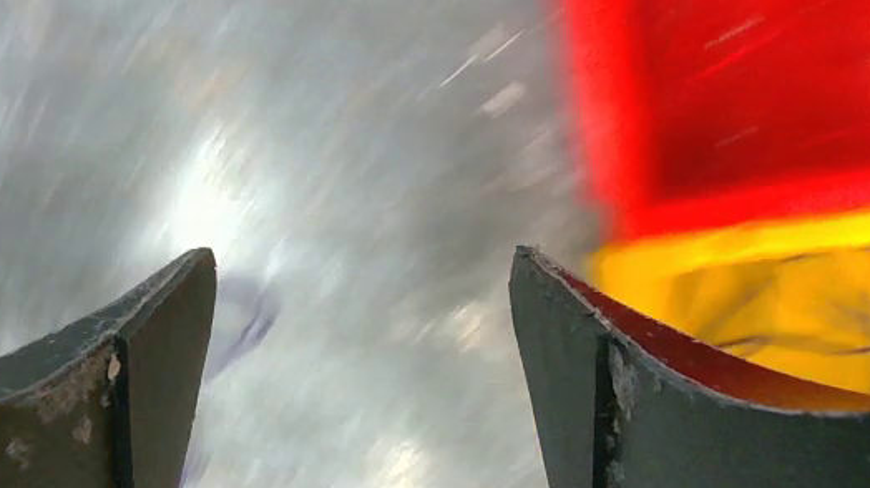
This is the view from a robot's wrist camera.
Along the gripper's forward direction, how far do the fingertips have left to the yellow bin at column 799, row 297 (centimetres)? No need to be exact. Answer: 5 cm
Sideways, where's the yellow bin compared to the fingertips (centimetres)? No need to be exact. Answer: right by 19 cm
